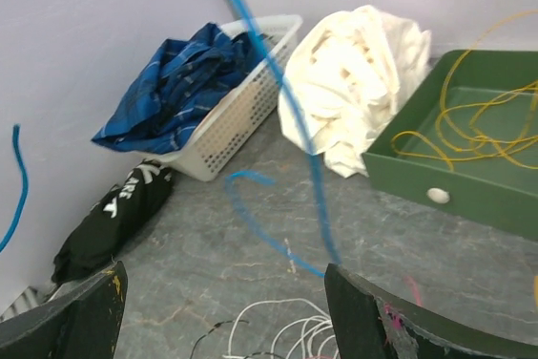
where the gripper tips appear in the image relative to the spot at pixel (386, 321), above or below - Above.
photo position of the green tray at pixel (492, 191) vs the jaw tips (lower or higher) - Higher.
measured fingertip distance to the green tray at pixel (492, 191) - 31.6 cm.
